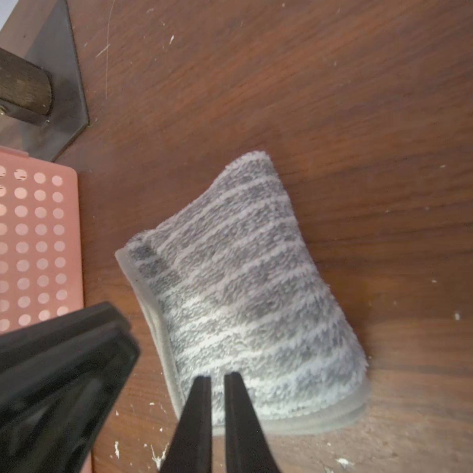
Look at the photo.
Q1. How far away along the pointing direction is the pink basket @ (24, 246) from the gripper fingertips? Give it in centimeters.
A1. 13.9 centimeters.

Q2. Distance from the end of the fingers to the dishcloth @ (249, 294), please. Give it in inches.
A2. 1.9 inches.

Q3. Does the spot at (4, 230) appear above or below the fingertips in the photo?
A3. Above.

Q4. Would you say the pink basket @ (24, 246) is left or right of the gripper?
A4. Left.

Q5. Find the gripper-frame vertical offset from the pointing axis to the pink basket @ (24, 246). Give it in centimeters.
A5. Down by 2.1 centimeters.

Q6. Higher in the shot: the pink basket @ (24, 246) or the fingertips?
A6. The pink basket @ (24, 246).

